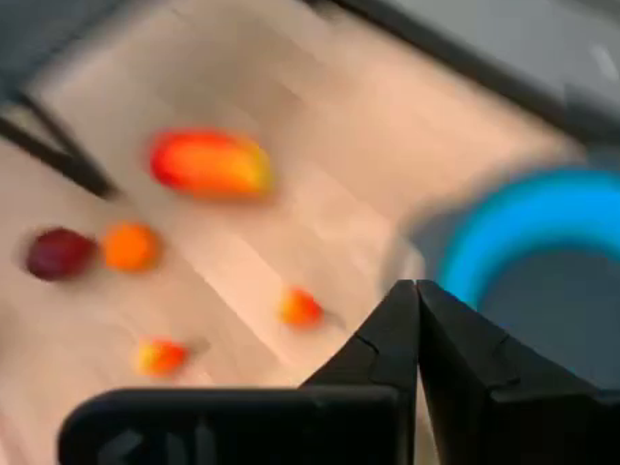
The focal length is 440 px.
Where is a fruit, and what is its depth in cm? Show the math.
Pixel: (60, 252)
Endpoints: (48, 280), (70, 231)
Size in the image = √((70 − 48)² + (280 − 231)²) = 54 px
Physical size ≈ 4.6 cm
Distance = focal length × physical size ÷ size in the image = 440 × 4.6 ÷ 54 = 37.5 cm
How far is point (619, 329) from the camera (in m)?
0.31
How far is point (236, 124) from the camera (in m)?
0.45
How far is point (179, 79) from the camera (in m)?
0.48
